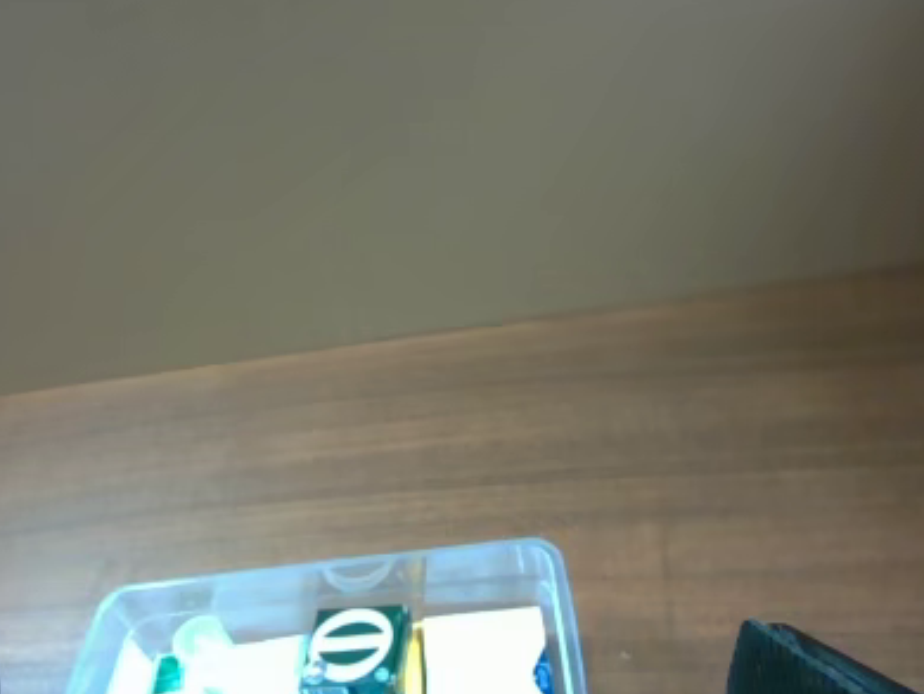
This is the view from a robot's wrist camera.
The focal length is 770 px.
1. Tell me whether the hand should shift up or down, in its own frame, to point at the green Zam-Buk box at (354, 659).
down
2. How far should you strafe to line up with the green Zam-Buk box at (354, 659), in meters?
left by 0.020 m
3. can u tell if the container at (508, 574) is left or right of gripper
right
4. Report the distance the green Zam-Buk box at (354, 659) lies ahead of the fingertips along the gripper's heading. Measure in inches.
11.6 in
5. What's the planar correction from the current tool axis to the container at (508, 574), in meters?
right by 0.080 m and down by 0.257 m
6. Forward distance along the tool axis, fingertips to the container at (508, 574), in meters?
0.329 m
